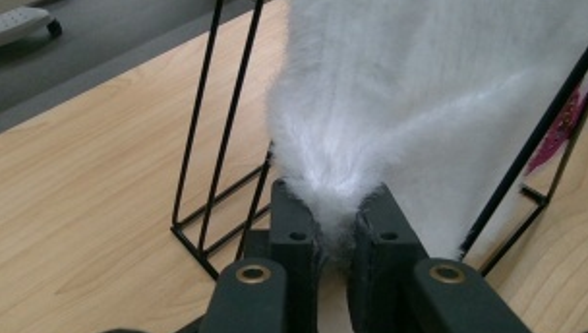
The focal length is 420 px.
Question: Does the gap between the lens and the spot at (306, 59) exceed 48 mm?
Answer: yes

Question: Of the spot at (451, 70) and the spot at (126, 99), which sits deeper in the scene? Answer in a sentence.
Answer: Between the spot at (451, 70) and the spot at (126, 99), the greater distance from the camera belongs to the spot at (126, 99).

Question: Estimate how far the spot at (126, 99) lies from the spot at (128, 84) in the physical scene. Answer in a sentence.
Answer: Measured point to point, the spot at (128, 84) and the spot at (126, 99) are 24 mm apart.

